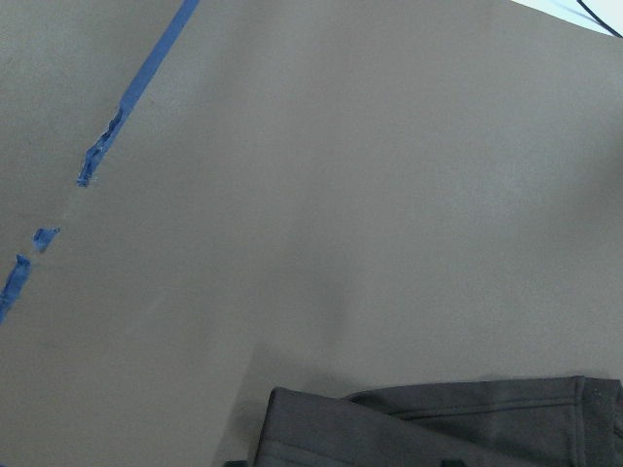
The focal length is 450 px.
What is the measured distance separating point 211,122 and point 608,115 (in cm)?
27.5

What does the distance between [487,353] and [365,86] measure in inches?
7.29

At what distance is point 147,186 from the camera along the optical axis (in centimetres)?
26.4

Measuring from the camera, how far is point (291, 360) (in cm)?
24.0

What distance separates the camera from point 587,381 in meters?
0.250

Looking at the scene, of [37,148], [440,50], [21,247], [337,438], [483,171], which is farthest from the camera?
[440,50]

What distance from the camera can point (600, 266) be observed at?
27.8cm

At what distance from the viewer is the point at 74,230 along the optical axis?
0.251 meters

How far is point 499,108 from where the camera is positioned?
310 millimetres

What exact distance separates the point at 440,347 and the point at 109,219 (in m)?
0.198

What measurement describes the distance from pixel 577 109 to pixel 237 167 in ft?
0.790

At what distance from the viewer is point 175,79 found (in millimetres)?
291

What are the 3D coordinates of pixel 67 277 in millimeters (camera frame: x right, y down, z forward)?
(-131, 22, 242)

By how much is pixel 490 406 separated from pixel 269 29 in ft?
0.898

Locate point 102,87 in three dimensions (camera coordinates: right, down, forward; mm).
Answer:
(-131, -94, 284)

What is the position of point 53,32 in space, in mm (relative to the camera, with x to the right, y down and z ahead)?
(-169, -133, 294)

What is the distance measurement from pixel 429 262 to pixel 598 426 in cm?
12.4

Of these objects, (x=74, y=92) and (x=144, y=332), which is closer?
(x=144, y=332)

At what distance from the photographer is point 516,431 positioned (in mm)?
237

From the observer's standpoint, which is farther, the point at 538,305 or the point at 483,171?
the point at 483,171

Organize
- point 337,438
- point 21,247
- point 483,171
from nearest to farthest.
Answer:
point 337,438 < point 21,247 < point 483,171

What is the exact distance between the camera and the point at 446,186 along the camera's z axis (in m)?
0.285

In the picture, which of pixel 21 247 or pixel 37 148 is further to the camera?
pixel 37 148
